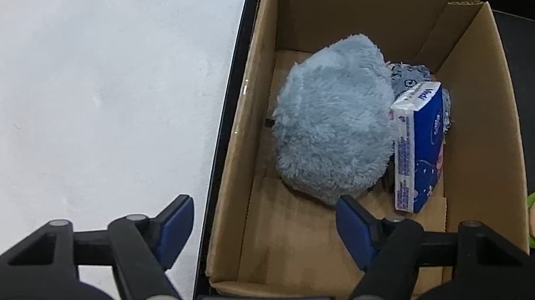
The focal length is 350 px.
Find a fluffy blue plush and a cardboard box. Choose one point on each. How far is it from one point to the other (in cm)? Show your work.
Fluffy blue plush: at (331, 124), depth ≈ 17.7 cm
Cardboard box: at (493, 104), depth ≈ 18.4 cm
Offset in the image plane ≈ 10.7 cm
Depth offset = 18.4 - 17.7 = 0.7 cm
Distance = √(offset in the image plane² + depth offset²) = √(10.7² + 0.7²) = 10.7 cm
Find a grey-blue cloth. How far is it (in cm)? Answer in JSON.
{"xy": [409, 74], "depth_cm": 25.6}
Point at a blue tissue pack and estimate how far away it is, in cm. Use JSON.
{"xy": [417, 147], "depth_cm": 18.8}
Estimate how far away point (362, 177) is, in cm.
18.5
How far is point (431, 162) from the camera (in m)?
0.196
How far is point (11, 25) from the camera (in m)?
0.340
